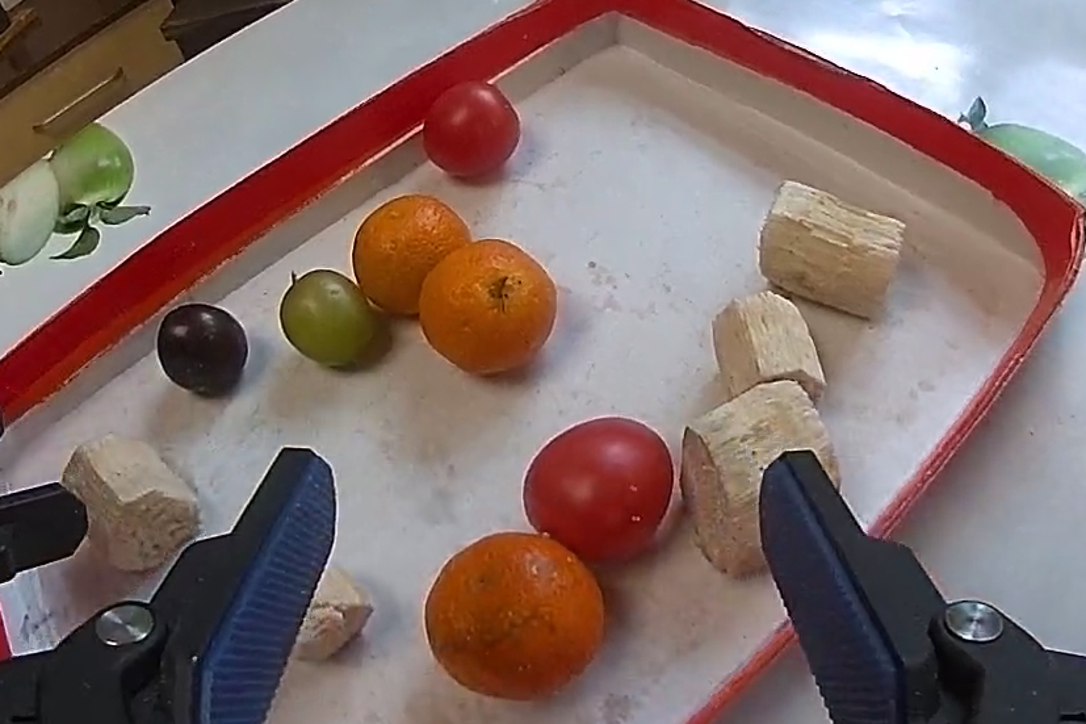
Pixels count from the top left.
**Question:** Is a leftward move in the image the correct choice for getting from the green fruit located at (327, 318) to the red tomato located at (598, 489)? Return JSON.
**Answer:** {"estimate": "no"}

**Question:** Scanning the photo from the right edge inward, does the red tomato located at (598, 489) show up later than the green fruit located at (327, 318)? Return JSON.
**Answer:** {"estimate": "no"}

**Question:** If the arm drove the camera straight at either of the green fruit located at (327, 318) or the orange located at (518, 614) at the same speed, which would leave less time to stop before impact? Return JSON.
**Answer:** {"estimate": "the orange"}

**Question:** If the camera faces along -z, as in OpenGL, which would have the larger z coordinate, the orange located at (518, 614) or the green fruit located at (327, 318)? Return JSON.
**Answer:** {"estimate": "the orange"}

